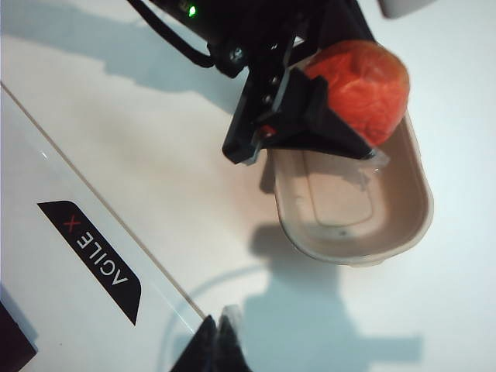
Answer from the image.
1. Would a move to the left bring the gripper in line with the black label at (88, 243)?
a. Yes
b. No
a
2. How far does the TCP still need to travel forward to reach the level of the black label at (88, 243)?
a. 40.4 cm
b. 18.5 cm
b
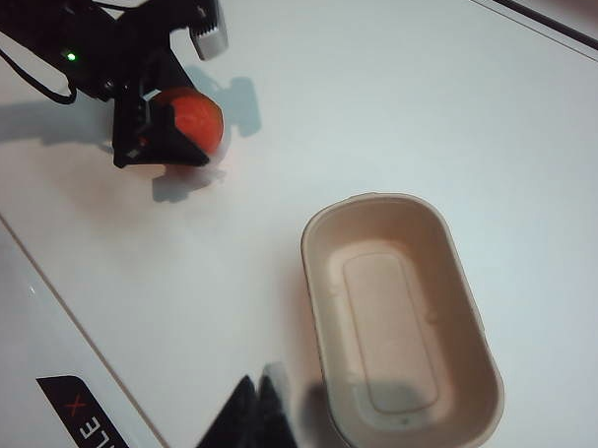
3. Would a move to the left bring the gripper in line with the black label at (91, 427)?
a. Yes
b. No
a
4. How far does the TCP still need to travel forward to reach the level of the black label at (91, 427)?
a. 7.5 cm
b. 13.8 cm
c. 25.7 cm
b
